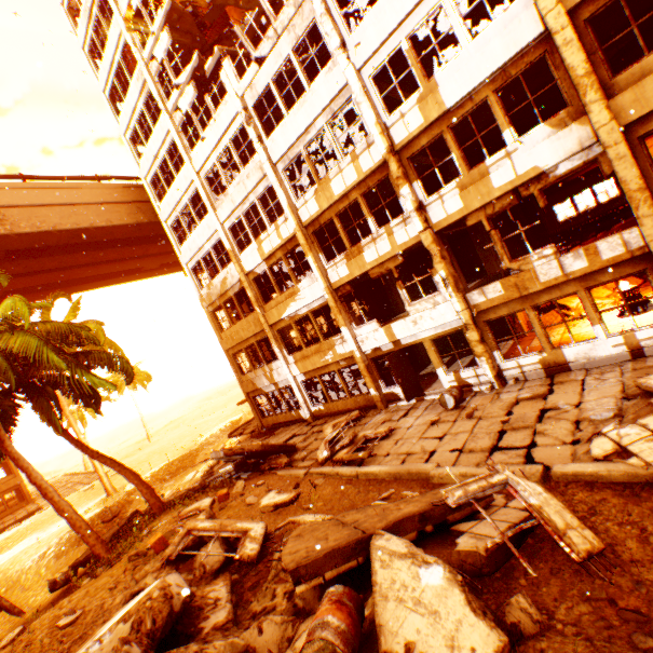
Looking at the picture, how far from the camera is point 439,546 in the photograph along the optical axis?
537 cm

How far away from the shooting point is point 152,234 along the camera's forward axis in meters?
26.5

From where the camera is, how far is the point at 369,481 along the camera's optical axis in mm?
9450

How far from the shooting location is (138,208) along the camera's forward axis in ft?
79.2

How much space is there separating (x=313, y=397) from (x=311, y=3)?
65.1ft

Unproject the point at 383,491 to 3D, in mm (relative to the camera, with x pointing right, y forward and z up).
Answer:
(1431, 8642, -4147)

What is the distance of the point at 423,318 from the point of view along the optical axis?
12837mm

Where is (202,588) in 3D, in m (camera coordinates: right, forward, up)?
(-2.33, 6.41, -4.93)

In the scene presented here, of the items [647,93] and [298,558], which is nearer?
[298,558]

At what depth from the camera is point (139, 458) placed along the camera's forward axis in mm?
34460

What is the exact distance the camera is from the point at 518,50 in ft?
29.5

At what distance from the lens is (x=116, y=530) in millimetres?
16333

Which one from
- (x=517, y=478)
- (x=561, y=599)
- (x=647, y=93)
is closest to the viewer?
(x=561, y=599)

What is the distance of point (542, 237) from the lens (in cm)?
2246

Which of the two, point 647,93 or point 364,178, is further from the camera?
point 364,178

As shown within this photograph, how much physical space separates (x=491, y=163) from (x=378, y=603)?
10940mm

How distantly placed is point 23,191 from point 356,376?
22.8 meters

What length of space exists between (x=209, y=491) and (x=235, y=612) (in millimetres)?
8432

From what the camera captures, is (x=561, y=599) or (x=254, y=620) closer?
(x=561, y=599)

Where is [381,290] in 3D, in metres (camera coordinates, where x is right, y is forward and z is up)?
(3.15, 19.89, 2.03)

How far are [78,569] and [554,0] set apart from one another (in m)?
26.6

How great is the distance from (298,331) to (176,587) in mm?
12739

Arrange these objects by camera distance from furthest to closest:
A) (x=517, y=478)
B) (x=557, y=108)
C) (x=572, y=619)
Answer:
(x=557, y=108) > (x=517, y=478) > (x=572, y=619)
